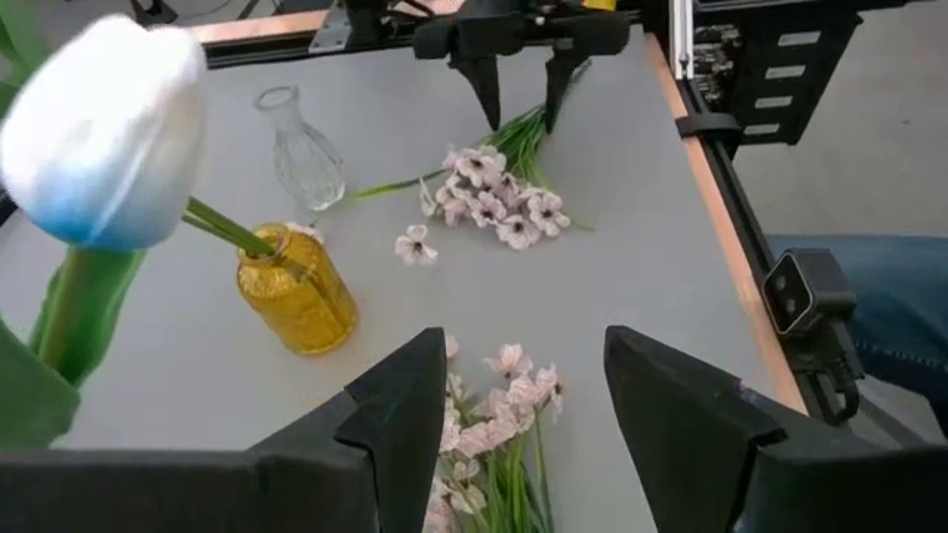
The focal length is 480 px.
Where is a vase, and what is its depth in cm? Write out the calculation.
Location: (294, 290)
Endpoints: (263, 317), (329, 258)
Apparent size = √((329 - 263)² + (317 - 258)²) = 89 px
Physical size ≈ 5.9 cm
Distance = focal length · physical size / apparent size = 480 · 5.9 / 89 = 31.8 cm
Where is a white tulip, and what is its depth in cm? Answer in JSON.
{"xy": [104, 123], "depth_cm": 8.7}
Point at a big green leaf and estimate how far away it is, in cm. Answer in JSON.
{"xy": [91, 282], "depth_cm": 11.7}
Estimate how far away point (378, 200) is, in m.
0.454
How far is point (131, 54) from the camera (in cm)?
9.2
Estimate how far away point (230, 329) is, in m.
0.383
